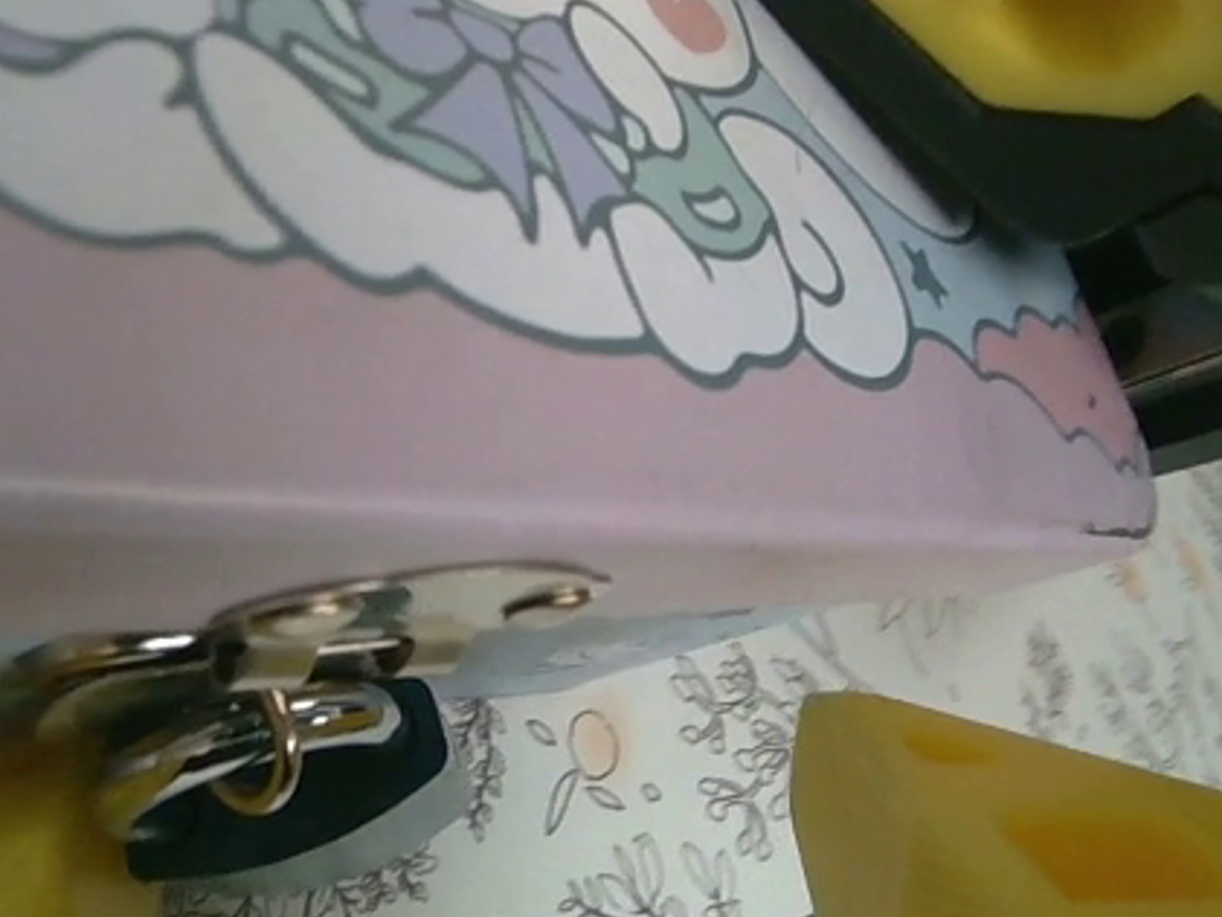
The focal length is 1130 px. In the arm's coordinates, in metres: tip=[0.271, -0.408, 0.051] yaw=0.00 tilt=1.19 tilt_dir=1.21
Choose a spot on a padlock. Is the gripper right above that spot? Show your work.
Padlock: at (346, 808)
Spot straight below the gripper: (484, 746)
Gap right in the picture ≈ -0.015 m
Gap up in the picture ≈ -0.008 m
Picture right, in the arm's axes = (cos(yaw), sin(yaw)) = (cos(0.00), sin(0.00)) = (1.000, 0.000)
Picture up, in the arm's axes = (-sin(yaw), cos(yaw)) = (0.000, 1.000)
Move = gap right * picture right + gap up * picture up = -0.015 * (1.000, 0.000) + (-0.008) * (0.000, 1.000) = (-0.015, -0.008) m
Target = tip + move = (0.271, -0.408) + (-0.015, -0.008) = (0.256, -0.416) m
Length of the move = sqrt((-0.015)^2 + (-0.008)^2) = 0.017 m
Lined up (within 0.02 m)? 0.017 < 0.02, so yes
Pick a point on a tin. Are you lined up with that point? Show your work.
Tin: at (105, 361)
Spot straight below the gripper: (484, 746)
Gap right in the picture ≈ -0.052 m
Gap up in the picture ≈ -0.003 m
Picture right, in the arm's axes = (cos(yaw), sin(yaw)) = (cos(0.00), sin(0.00)) = (1.000, 0.000)
Picture up, in the arm's axes = (-sin(yaw), cos(yaw)) = (0.000, 1.000)
Move = gap right * picture right + gap up * picture up = -0.052 * (1.000, 0.000) + (-0.003) * (0.000, 1.000) = (-0.052, -0.003) m
Target = tip + move = (0.271, -0.408) + (-0.052, -0.003) = (0.219, -0.411) m
Length of the move = sqrt((-0.052)^2 + (-0.003)^2) = 0.052 m
Lined up (within 0.02 m)? 0.052 >= 0.02, so no
